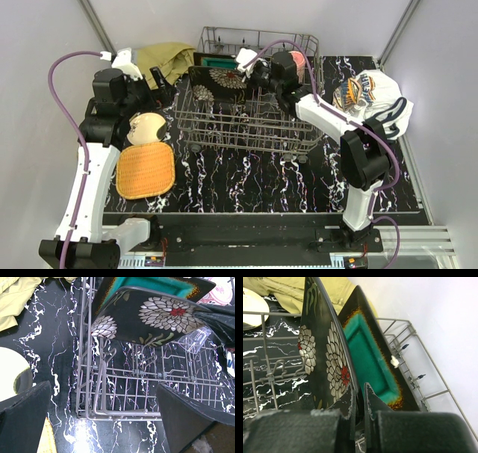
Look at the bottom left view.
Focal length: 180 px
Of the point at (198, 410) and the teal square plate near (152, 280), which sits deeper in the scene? teal square plate near (152, 280)
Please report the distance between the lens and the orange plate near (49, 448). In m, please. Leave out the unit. 0.367
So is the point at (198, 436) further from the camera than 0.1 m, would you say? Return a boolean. False
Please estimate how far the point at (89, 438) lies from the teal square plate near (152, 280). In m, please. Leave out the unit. 0.367
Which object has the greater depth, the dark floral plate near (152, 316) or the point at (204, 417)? dark floral plate near (152, 316)
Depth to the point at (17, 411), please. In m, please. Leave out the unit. 0.089
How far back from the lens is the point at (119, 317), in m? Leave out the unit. 0.346
